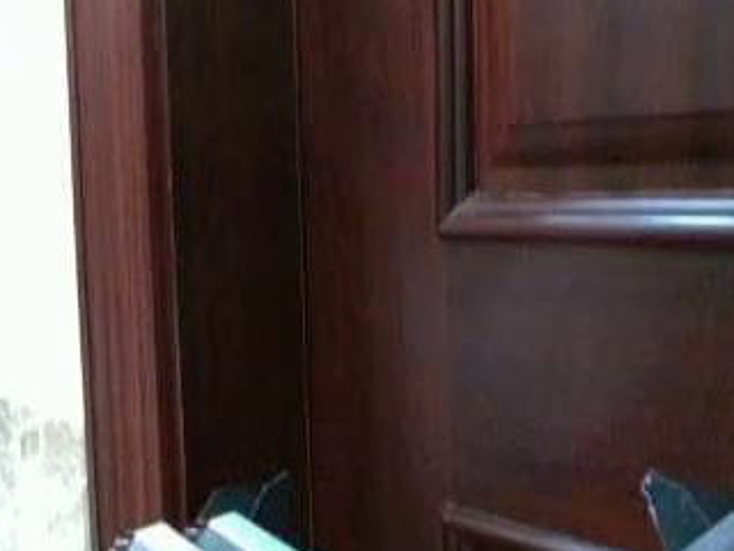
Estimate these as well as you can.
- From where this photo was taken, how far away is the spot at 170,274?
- Approximately 0.450 meters
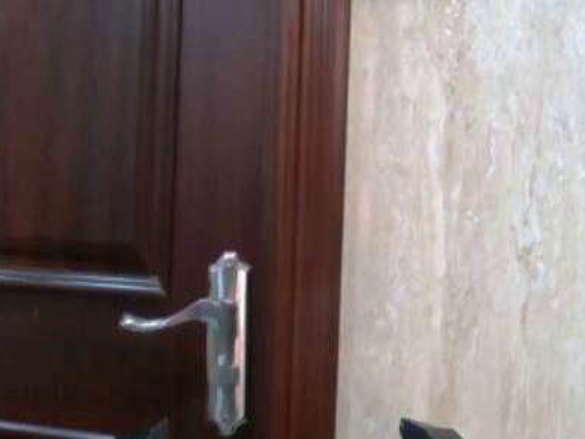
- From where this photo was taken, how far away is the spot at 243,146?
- Approximately 0.534 meters
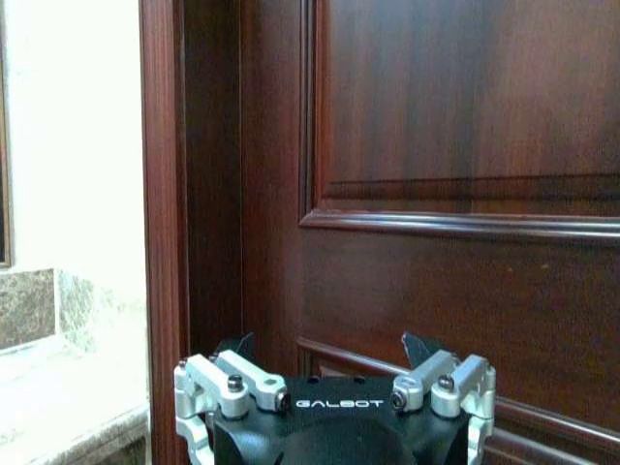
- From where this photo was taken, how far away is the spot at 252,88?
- Approximately 0.482 meters
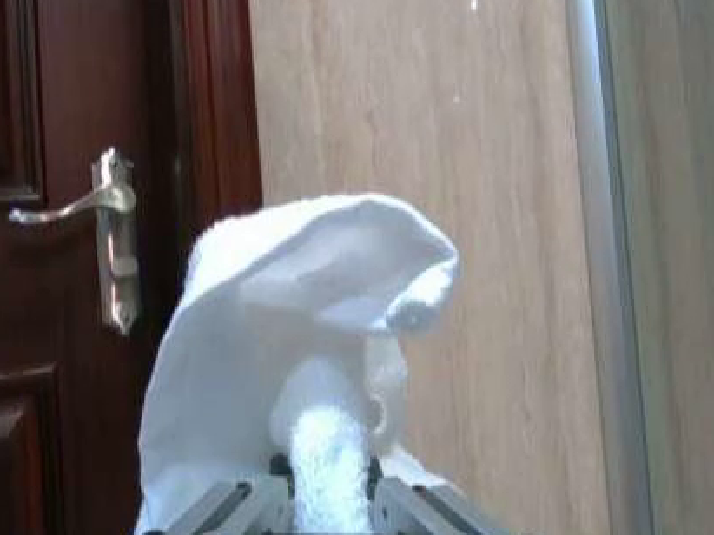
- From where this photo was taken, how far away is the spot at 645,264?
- Approximately 0.884 meters
